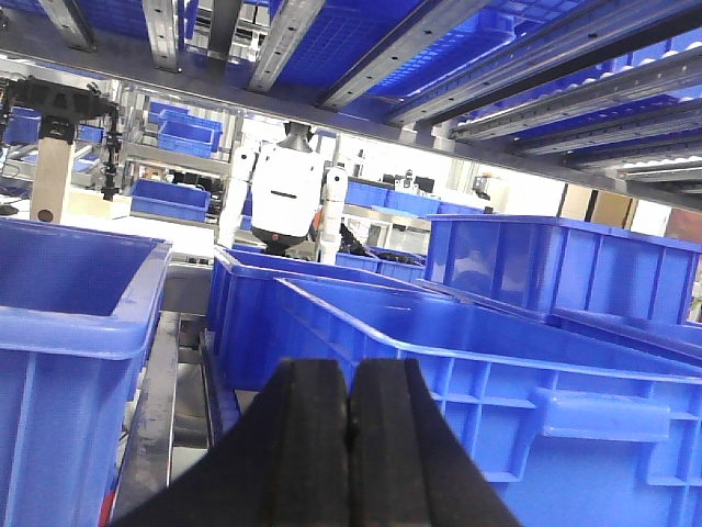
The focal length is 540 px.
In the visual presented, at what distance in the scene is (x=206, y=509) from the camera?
68mm

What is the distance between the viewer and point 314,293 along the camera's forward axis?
2.383 feet

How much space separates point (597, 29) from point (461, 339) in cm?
42.7

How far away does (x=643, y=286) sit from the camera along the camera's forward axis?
895 millimetres

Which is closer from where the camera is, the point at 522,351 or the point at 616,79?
the point at 522,351

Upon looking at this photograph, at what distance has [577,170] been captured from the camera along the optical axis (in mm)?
1337

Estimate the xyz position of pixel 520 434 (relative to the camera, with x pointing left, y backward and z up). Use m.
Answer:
(-0.116, -0.347, -0.125)

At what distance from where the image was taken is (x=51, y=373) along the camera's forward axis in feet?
0.793

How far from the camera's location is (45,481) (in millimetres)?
247

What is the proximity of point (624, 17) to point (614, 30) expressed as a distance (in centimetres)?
2.6

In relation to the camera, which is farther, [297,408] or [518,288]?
[518,288]

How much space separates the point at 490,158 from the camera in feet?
4.250

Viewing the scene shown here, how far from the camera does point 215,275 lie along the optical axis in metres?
0.902

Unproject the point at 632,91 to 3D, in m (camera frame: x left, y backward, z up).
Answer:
(-0.429, -0.795, 0.216)

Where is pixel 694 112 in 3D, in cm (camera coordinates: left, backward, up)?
(-57.1, -87.1, 20.3)

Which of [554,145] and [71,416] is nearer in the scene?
[71,416]

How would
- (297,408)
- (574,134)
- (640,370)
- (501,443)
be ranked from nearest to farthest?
(297,408)
(501,443)
(640,370)
(574,134)

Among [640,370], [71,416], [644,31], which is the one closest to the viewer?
[71,416]

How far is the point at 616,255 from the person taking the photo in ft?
2.866

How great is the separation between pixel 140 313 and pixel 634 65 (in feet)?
2.453

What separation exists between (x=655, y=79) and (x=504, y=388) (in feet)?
2.018

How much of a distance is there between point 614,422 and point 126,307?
311mm

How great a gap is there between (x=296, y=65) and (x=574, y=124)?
0.585 metres
